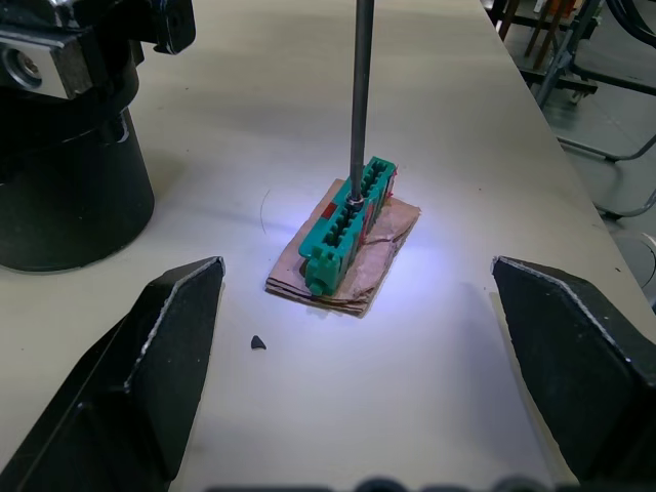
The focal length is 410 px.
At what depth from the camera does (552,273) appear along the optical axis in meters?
0.080

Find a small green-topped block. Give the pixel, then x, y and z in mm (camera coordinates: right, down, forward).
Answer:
(349,228), at (6, -4, 103)

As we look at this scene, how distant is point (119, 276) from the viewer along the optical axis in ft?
0.353

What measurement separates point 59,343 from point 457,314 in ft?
0.319

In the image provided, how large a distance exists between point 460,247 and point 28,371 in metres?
0.116

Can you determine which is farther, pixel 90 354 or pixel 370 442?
pixel 370 442

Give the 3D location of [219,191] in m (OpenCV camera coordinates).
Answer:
(-0.035, -0.017, 0.133)

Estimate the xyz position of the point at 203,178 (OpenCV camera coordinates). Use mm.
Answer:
(-42, -22, 137)

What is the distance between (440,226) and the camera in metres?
0.131

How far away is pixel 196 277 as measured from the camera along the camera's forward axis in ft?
0.260

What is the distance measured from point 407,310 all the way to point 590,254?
0.066 metres

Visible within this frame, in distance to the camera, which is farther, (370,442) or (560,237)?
(560,237)

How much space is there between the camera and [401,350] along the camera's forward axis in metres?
0.098

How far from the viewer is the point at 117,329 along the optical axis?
0.212 feet

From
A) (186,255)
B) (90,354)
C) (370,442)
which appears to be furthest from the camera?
(186,255)

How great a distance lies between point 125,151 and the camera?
0.332 feet

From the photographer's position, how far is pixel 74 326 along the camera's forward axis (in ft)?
0.315

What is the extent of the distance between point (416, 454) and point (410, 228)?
0.067 meters
